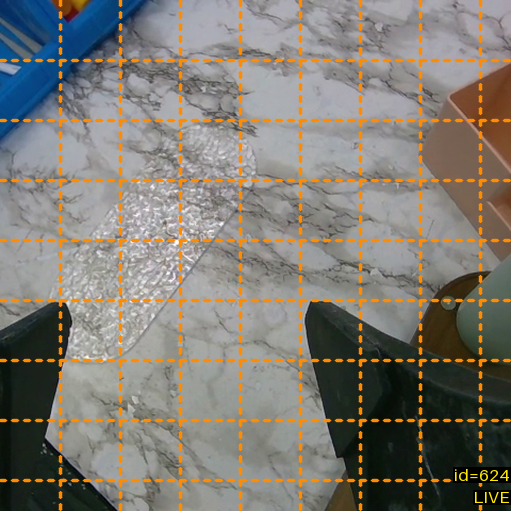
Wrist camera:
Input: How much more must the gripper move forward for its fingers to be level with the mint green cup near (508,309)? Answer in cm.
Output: About 3.8 cm, forward only.
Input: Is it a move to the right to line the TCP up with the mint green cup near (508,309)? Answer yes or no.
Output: yes
